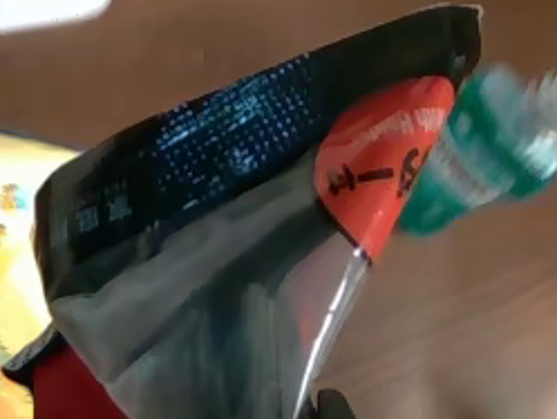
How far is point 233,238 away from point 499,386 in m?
0.460

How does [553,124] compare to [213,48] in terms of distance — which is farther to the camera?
[213,48]

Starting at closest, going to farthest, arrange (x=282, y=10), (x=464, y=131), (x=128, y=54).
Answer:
(x=464, y=131), (x=128, y=54), (x=282, y=10)

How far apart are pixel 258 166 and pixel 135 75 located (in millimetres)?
382

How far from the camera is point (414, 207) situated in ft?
1.567

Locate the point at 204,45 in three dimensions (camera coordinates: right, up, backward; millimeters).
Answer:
(-49, 109, -478)

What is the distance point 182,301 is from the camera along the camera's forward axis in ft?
0.278

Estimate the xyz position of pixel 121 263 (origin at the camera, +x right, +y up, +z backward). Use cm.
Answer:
(-1.9, -0.7, -9.0)

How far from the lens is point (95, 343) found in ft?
0.286

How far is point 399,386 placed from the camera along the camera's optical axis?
1.545ft

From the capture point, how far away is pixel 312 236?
0.273ft

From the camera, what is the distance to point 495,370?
505mm

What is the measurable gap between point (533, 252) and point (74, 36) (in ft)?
1.182

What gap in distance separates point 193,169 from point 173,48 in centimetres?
39.3

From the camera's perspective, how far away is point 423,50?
0.086 m

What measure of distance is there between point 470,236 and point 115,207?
461 millimetres

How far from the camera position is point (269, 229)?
0.085 metres

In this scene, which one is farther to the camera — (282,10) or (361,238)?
(282,10)

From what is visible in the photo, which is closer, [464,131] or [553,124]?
[553,124]

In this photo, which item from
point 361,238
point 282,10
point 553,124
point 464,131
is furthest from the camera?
point 282,10

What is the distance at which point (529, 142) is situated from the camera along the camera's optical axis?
384mm

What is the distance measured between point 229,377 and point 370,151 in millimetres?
30

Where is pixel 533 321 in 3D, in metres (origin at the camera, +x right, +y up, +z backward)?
(0.184, -0.080, -0.529)
